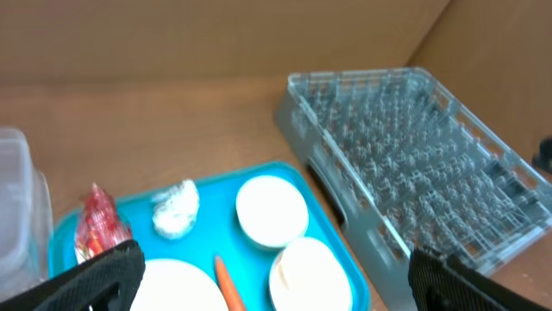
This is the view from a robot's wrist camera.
Horizontal direction for moving the small orange carrot to the red wrapper? (left/right)
=> left
In the wrist camera's frame, what's the left/right, up/down and forward/back translation from the small orange carrot @ [227, 286] to the large round white plate @ [271, 204]?
=> right 6.0 cm; up 10.1 cm; forward 8.4 cm
would the gripper's fingertips end up beyond the red wrapper after going 40 cm forward? Write 1 for yes and 0 for no.
=> 1
in the photo, does the small orange carrot have to go down or up to get to the red wrapper?
=> up
